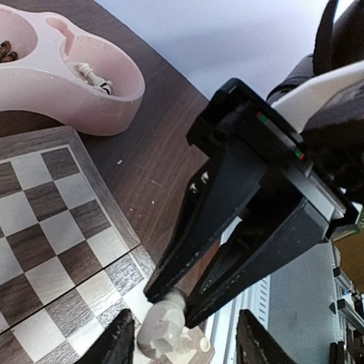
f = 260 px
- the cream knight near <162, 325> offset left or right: 0.9 centimeters left
